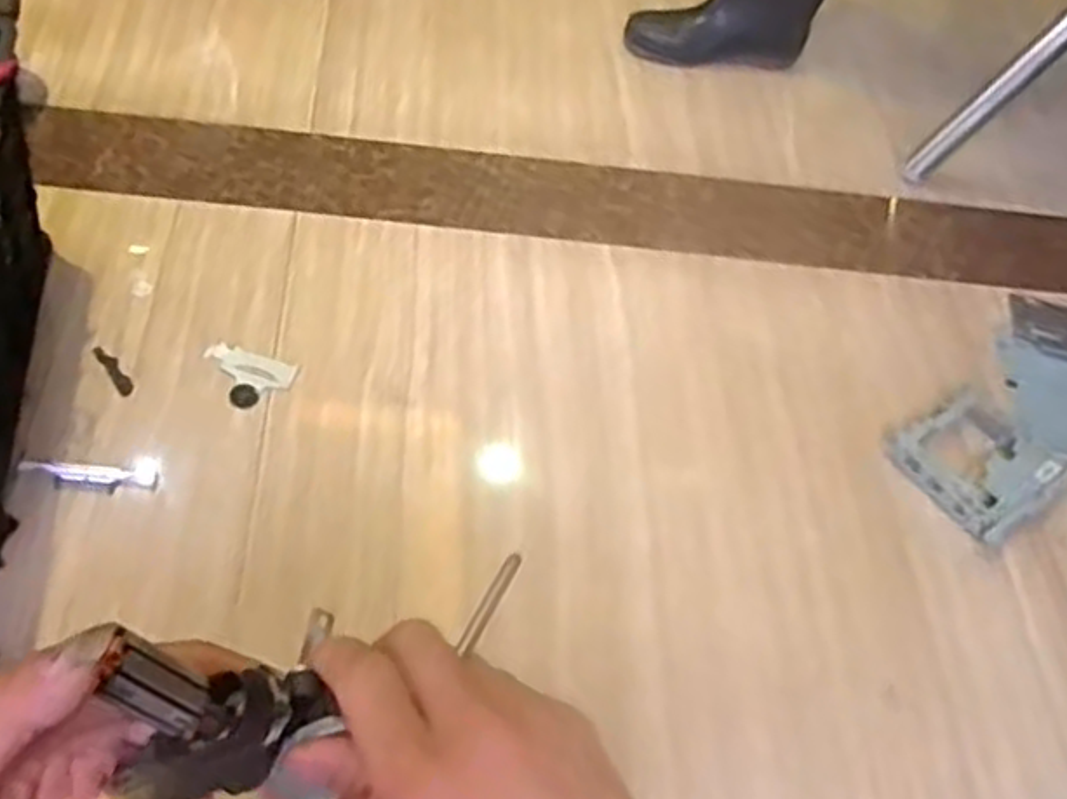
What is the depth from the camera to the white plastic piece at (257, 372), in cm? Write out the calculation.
Opposite edges: (204, 352), (294, 381)
Actual size across the view ≈ 9.9 cm
Size in pixels = √((294 − 204)² + (381 − 352)²) = 95 px
Focal length ≈ 1090 px
Depth = focal length × actual size ÷ size in pixels = 1090 × 9.9 ÷ 95 = 113.6 cm
